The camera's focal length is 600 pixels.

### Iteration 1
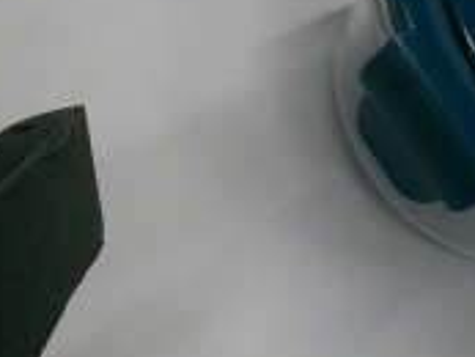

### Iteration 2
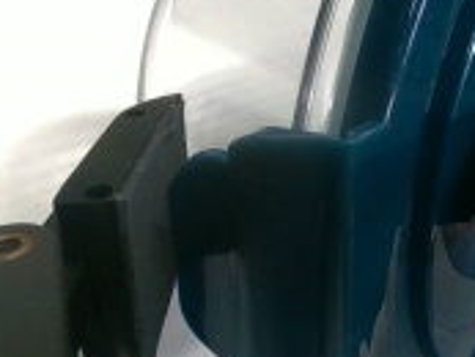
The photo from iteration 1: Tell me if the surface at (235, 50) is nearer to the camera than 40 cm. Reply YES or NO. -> YES.
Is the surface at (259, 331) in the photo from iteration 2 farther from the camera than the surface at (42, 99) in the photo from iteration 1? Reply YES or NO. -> NO.
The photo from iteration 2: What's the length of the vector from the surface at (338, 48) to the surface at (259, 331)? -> 5 cm.
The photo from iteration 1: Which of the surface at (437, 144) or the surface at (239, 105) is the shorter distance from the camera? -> The surface at (437, 144).
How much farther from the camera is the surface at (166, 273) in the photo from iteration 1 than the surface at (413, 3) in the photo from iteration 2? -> 10 cm.
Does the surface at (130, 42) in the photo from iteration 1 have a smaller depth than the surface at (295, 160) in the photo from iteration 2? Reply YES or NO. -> NO.
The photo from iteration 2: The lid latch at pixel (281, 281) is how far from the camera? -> 9 cm.
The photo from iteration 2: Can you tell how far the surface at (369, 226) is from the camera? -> 9 cm.
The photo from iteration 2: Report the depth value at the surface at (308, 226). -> 9 cm.
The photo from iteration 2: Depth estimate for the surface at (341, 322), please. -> 9 cm.
